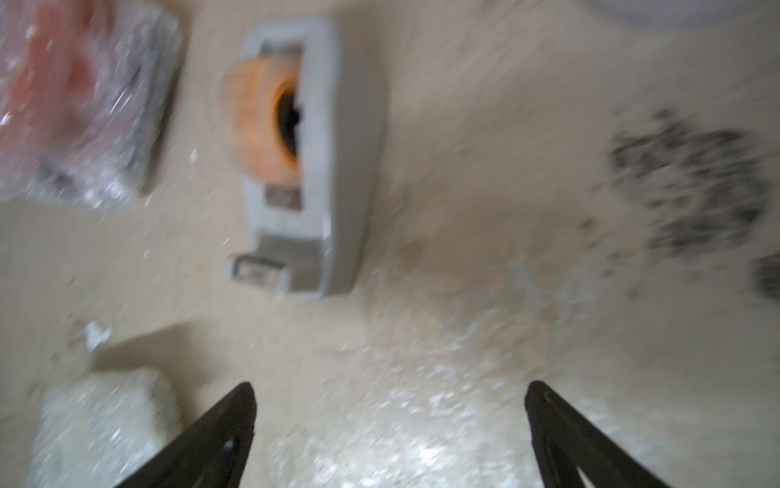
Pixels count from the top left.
Along the direction of approach, how far does the bubble wrap at (90, 56) lie ahead of the tips? No need to be exact. approximately 13cm
Tell me which way, left or right, the TCP should go for the bubble wrap at (90, 56). left
In the gripper's own coordinates, how far up or down is the bubble wrap at (90, 56) from its approach axis? No need to be exact. up 11cm
